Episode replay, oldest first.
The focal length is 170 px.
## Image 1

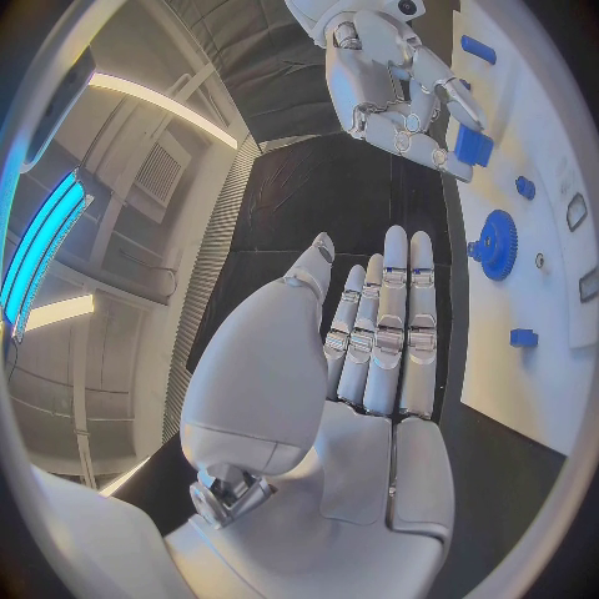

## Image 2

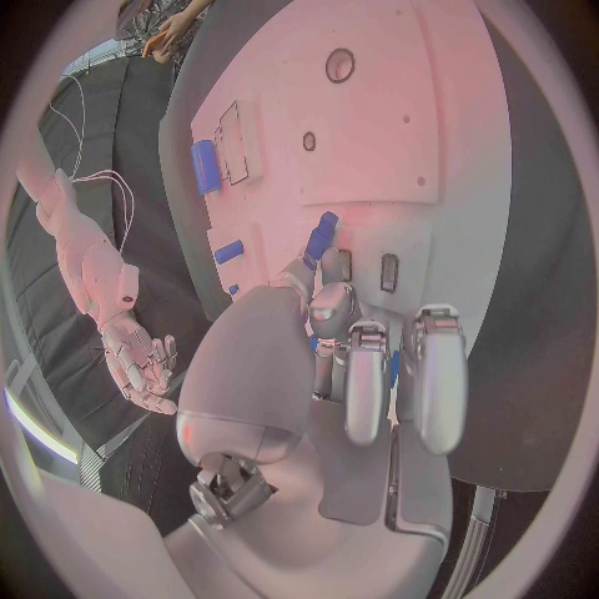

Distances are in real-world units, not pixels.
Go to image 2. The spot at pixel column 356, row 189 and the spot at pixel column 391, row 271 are 0.2 feet apart.
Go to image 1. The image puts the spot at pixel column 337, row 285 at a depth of 2.4 feet.
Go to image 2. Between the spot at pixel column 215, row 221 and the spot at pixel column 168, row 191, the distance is 1.3 feet.
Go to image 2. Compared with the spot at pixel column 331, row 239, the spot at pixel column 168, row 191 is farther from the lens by 1.0 feet.
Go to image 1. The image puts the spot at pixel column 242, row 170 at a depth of 4.7 feet.
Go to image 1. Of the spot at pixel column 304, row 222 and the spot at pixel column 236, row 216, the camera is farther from the spot at pixel column 236, row 216.
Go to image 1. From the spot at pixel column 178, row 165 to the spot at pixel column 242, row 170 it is 2.4 feet.
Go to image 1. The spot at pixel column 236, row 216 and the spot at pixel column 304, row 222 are 2.2 feet apart.
